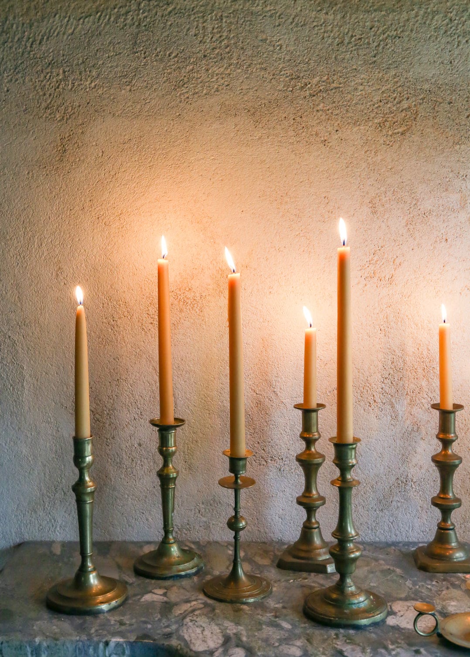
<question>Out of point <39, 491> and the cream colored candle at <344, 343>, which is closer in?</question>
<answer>The cream colored candle at <344, 343>, I think.</answer>
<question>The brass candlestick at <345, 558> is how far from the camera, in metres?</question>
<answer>1.13 metres from the camera.</answer>
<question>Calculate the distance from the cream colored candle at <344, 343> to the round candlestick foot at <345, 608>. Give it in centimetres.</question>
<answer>I get 33 centimetres.</answer>
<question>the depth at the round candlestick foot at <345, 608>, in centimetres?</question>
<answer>I'd say 112 centimetres.</answer>
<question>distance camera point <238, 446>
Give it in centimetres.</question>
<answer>It's about 118 centimetres away.</answer>
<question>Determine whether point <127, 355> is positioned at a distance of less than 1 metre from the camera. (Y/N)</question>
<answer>N.</answer>
